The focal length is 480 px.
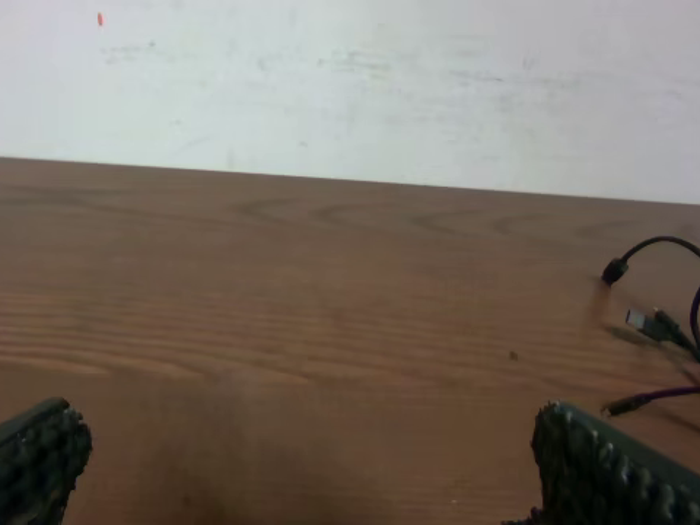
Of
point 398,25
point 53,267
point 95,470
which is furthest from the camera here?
point 398,25

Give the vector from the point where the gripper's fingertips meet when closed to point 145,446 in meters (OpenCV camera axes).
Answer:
(-0.107, 0.070, 0.163)

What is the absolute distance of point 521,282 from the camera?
451 millimetres

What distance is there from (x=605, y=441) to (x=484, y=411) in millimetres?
248

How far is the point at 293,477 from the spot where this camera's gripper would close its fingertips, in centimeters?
18.2

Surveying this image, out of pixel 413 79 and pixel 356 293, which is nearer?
pixel 356 293

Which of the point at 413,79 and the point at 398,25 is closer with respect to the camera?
the point at 398,25

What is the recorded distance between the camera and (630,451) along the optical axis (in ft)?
0.25

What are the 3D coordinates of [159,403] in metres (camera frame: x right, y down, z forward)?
(-0.118, 0.087, 0.283)

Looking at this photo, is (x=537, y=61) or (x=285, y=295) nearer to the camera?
(x=285, y=295)

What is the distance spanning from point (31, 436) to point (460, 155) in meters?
0.61

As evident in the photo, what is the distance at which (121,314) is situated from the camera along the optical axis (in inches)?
13.64

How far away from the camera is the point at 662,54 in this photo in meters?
0.59

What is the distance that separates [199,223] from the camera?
47.6 centimetres

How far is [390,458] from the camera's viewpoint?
27.4 centimetres

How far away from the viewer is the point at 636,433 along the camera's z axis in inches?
12.35

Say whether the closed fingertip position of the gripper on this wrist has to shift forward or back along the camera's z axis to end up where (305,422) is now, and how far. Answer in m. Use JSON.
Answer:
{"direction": "forward", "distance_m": 0.192}

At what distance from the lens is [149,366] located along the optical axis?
30.7cm

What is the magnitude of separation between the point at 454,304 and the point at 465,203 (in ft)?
0.71

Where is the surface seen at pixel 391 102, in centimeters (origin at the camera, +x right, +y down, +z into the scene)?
(4.9, -19.2, 57.6)

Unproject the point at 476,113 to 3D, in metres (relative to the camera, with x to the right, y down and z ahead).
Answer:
(0.154, -0.184, 0.597)

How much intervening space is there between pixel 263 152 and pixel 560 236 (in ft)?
1.18

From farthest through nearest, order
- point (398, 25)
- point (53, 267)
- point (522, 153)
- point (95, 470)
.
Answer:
point (522, 153) > point (398, 25) > point (53, 267) > point (95, 470)

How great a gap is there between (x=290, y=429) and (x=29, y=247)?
306 millimetres

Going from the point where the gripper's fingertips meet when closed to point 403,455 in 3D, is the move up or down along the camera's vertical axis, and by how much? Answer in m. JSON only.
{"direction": "down", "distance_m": 0.078}

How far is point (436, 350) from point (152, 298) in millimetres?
225

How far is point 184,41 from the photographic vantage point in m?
0.51
